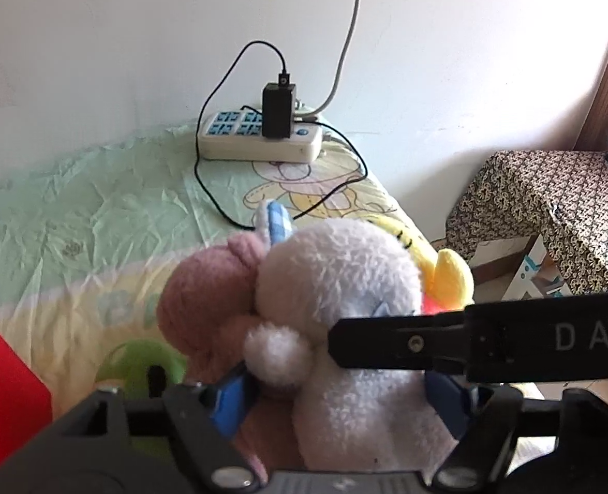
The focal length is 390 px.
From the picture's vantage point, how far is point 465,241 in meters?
1.024

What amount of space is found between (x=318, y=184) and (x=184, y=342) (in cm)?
32.0

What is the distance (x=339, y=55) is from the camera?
607 mm

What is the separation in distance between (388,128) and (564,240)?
43.7 cm

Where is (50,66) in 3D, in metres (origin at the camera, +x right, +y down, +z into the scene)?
(-0.384, -0.271, 0.436)

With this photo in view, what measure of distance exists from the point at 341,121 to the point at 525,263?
649mm

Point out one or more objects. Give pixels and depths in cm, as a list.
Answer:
- patterned covered stool (574, 207): 70.0 cm
- pink plush (211, 311): 18.0 cm
- power strip (255, 136): 49.6 cm
- green plush (139, 362): 21.2 cm

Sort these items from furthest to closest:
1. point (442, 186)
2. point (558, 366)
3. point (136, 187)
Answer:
point (442, 186), point (136, 187), point (558, 366)

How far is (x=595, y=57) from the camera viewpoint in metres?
0.776

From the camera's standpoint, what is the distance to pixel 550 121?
899 millimetres

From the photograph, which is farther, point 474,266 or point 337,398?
point 474,266

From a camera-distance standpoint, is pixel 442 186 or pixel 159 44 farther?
pixel 442 186

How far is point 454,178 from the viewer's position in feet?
3.045

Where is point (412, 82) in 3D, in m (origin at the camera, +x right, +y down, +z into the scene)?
(0.204, -0.327, 0.692)

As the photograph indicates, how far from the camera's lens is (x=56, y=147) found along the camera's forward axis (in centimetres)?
52.1

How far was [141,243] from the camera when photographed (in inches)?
15.64

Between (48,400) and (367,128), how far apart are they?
0.693 m

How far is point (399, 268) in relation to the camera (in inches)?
5.70
